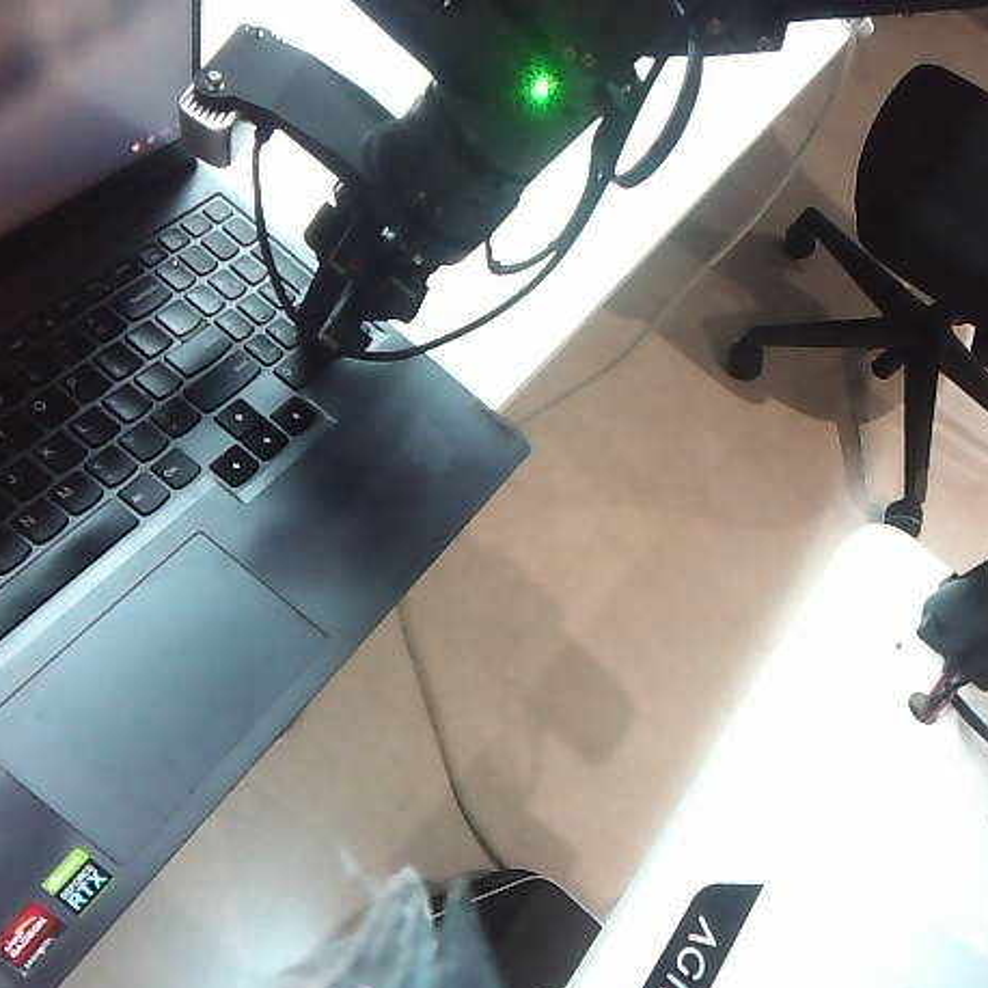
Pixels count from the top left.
Query: How long is the large smooth touchpad located at (149, 671) at its longest point?
a: 6.2 cm b: 11.8 cm
Result: b
Query: How far away does the black label located at (687, 973) sit from the point where this was shot?
a: 28.9 cm b: 18.7 cm c: 44.5 cm
Result: c
Query: width of the large smooth touchpad located at (149, 671)?
a: 7.7 cm b: 15.5 cm
Result: a
Query: From the black label located at (687, 973), how far is the keypad located at (257, 367)?
a: 116.7 cm b: 35.0 cm c: 19.2 cm d: 64.0 cm
Result: b
Query: camera to the keypad located at (257, 367) distance pls
a: 48.5 cm b: 16.2 cm c: 83.8 cm d: 28.0 cm
Result: a
